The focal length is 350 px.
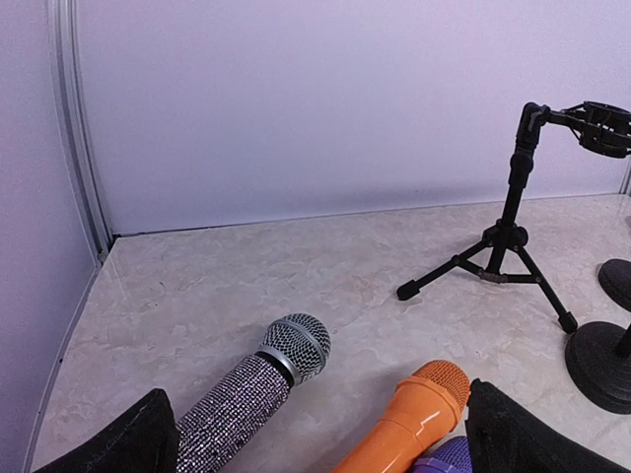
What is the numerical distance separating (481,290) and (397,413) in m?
0.213

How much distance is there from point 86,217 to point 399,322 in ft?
1.376

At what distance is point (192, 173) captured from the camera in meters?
0.454

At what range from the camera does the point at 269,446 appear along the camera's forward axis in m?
0.201

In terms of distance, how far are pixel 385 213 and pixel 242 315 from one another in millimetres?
276

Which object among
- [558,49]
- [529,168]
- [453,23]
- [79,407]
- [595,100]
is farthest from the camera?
[595,100]

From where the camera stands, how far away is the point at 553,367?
0.246m

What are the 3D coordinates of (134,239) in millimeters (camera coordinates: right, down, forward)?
(-246, 4, 428)

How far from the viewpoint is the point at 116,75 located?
0.363 m

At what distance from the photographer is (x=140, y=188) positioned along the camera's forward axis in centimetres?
44.6

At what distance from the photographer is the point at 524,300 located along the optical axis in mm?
328

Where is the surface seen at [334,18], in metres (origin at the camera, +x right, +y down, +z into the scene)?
(0.023, -0.283, 0.390)

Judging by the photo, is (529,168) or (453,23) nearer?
(529,168)

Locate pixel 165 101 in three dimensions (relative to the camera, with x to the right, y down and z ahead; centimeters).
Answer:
(-19.5, -17.5, 39.6)

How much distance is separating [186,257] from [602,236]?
64.5 centimetres

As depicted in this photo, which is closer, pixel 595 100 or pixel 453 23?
pixel 453 23

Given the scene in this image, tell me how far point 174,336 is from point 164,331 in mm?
14

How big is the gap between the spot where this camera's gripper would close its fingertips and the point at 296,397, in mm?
160

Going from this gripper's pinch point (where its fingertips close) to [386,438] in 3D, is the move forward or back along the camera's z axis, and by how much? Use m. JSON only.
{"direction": "forward", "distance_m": 0.077}

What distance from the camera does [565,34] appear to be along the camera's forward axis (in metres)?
0.450

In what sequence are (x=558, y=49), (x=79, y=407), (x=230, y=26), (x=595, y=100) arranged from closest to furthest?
(x=79, y=407) → (x=230, y=26) → (x=558, y=49) → (x=595, y=100)

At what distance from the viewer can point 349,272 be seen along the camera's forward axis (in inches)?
14.87

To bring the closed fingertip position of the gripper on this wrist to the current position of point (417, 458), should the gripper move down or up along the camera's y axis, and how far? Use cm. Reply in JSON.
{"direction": "down", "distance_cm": 7.6}

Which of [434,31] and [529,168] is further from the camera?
[434,31]

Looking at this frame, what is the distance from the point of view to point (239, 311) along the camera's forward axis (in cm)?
32.1

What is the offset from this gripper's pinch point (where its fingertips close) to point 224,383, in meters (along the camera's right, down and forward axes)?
(-0.059, 0.041, 0.107)

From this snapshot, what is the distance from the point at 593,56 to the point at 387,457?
0.779 metres
